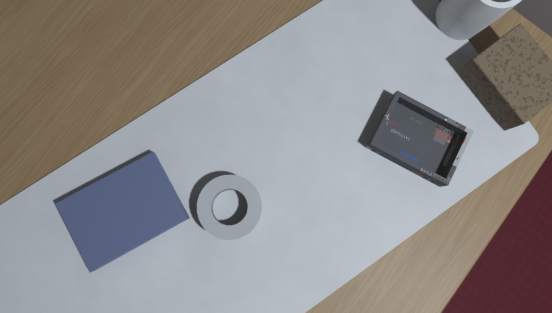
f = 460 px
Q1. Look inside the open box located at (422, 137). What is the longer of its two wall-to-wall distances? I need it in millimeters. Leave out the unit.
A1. 70

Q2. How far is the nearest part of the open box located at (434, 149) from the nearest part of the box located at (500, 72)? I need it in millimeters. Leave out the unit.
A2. 34

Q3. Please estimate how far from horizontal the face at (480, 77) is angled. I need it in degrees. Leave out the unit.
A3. 90

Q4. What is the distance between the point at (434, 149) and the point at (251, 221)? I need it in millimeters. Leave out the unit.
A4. 185

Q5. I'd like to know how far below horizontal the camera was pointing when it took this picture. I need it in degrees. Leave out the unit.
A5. 82

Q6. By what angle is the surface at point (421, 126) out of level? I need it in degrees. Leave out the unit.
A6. 0

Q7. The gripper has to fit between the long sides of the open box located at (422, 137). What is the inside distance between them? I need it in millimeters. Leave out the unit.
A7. 48

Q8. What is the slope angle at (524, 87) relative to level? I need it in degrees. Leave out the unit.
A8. 0

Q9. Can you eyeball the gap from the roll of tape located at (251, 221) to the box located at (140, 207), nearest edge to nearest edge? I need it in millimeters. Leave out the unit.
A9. 9

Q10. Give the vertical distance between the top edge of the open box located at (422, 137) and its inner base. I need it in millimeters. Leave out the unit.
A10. 15

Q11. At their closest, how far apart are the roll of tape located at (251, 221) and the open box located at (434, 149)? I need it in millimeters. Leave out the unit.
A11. 110

